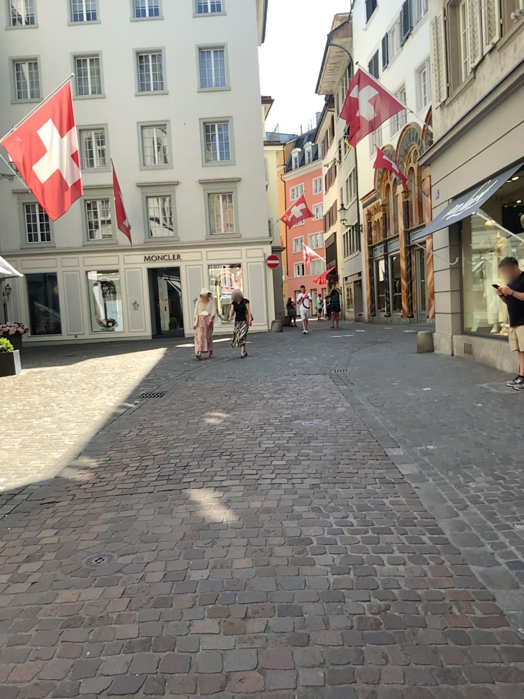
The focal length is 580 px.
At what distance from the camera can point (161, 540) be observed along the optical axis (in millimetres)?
3180

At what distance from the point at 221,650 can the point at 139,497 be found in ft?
6.21

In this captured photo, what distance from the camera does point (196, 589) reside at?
8.56ft

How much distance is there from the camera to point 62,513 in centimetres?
373

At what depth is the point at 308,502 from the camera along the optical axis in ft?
12.1

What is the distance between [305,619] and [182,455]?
8.74 ft

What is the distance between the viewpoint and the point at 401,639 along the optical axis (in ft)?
7.27

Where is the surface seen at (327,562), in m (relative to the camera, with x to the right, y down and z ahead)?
(0.31, 1.05, 2.83)

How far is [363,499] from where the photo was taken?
371 centimetres

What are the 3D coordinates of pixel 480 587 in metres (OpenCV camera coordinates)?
(0.97, 1.07, 2.59)

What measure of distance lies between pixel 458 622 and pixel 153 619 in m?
1.23

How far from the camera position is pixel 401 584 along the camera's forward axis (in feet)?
8.58

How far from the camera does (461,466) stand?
4281mm

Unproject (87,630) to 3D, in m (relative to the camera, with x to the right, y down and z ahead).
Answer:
(-0.71, 1.14, 2.35)

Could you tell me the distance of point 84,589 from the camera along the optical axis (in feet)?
8.83
